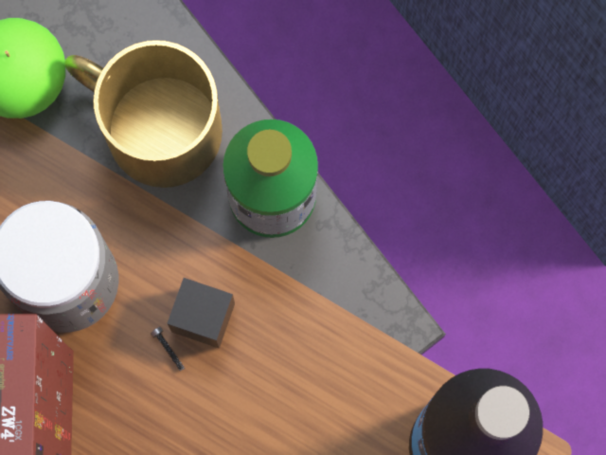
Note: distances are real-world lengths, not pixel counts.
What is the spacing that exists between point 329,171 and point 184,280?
95.1 centimetres

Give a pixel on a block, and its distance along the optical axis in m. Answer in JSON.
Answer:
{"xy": [201, 313], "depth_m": 1.364}

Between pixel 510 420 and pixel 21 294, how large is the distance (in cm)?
37.2

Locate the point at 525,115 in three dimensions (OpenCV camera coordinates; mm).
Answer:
(253, -128, 2145)

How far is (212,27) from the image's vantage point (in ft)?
7.67

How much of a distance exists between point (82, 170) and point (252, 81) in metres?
0.91

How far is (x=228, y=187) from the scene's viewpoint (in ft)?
4.35

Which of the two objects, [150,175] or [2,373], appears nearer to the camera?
[2,373]

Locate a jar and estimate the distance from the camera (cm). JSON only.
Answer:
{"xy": [57, 265], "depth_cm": 129.3}

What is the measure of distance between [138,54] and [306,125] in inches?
37.56

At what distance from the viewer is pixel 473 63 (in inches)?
86.43

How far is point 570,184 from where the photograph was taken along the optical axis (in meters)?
2.17

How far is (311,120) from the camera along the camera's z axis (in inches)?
91.25

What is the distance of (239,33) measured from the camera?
7.669 ft

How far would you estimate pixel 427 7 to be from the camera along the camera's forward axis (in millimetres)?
2208

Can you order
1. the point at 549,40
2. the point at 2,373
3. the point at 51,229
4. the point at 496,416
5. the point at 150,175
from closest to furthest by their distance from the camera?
the point at 496,416, the point at 2,373, the point at 51,229, the point at 150,175, the point at 549,40

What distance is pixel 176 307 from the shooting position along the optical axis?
136.5 centimetres

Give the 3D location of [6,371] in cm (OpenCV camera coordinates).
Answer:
(-18.9, 9.1, 120.2)

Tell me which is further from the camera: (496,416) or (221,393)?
(221,393)
